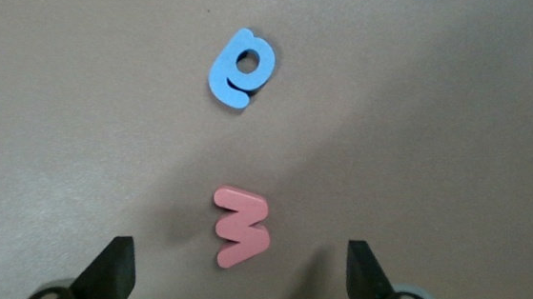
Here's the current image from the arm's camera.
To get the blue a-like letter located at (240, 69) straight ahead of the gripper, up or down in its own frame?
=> Up.
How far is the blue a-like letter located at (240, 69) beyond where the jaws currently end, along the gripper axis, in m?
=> ~0.015 m.
